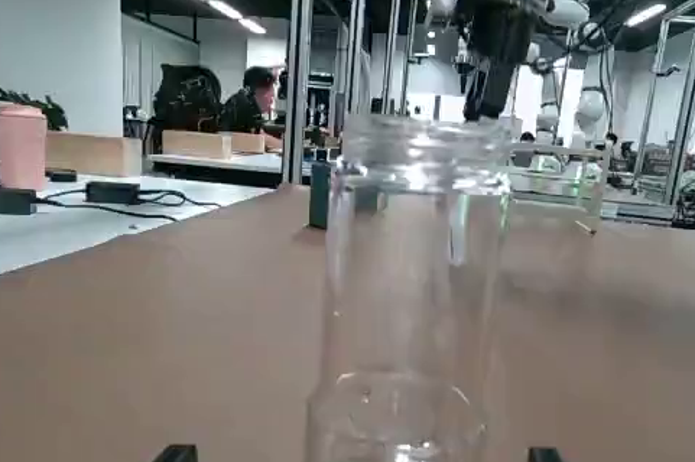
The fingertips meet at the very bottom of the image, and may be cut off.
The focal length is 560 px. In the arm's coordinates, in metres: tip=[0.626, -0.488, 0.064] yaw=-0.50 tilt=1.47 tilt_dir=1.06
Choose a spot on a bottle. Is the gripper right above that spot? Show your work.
Bottle: at (418, 188)
Where the gripper would land: (367, 453)
Gap right in the image ≈ 0.008 m
Gap up in the image ≈ 0.004 m
Image right, in the arm's axes = (cos(yaw), sin(yaw)) = (cos(-0.50), sin(-0.50)) = (0.878, -0.479)
Image up, in the arm's axes = (-sin(yaw), cos(yaw)) = (0.479, 0.878)
Move = gap right * image right + gap up * image up = 0.008 * (0.878, -0.479) + 0.004 * (0.479, 0.878) = (0.009, 0.000) m
Goal = tip + move = (0.626, -0.488) + (0.009, 0.000) = (0.635, -0.488) m
Distance to move = sqrt(0.009^2 + 0.000^2) = 0.009 m
Lined up (within 0.02 m)? 0.009 < 0.02, so yes
